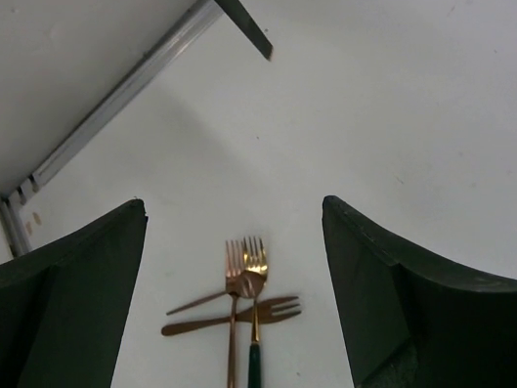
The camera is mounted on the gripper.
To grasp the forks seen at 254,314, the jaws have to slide right.
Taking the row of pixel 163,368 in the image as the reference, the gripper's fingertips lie above it.
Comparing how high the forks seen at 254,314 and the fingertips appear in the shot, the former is lower.
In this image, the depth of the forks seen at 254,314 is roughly 39.8 centimeters.
